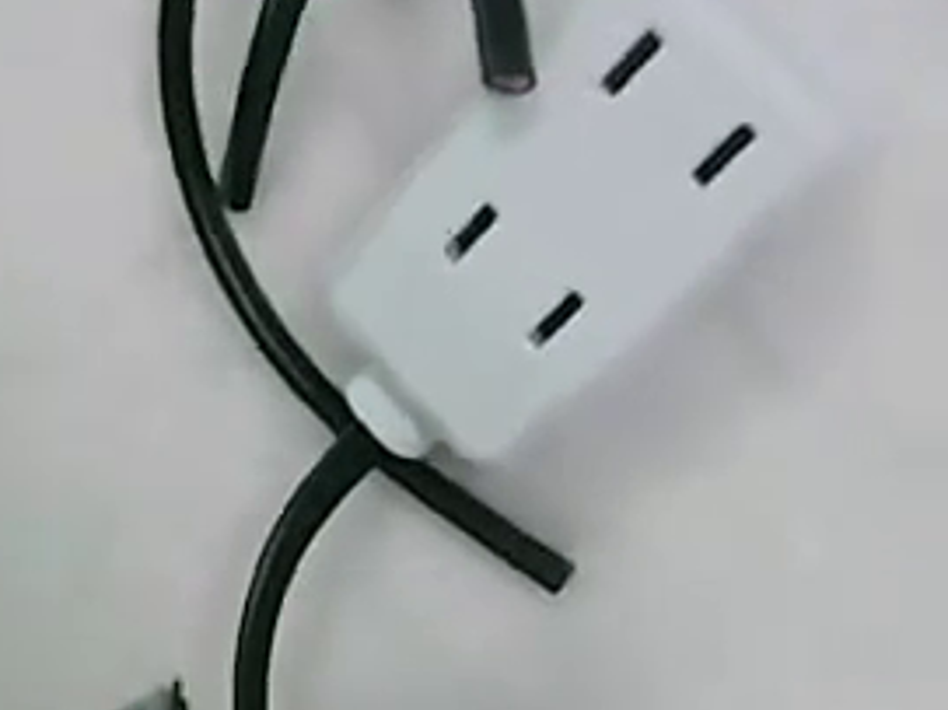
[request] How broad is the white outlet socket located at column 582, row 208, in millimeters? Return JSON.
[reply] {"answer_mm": 30}
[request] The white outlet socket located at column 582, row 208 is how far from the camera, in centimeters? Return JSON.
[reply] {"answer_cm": 16.0}
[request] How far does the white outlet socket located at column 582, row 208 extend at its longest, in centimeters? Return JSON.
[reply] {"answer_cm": 5.2}
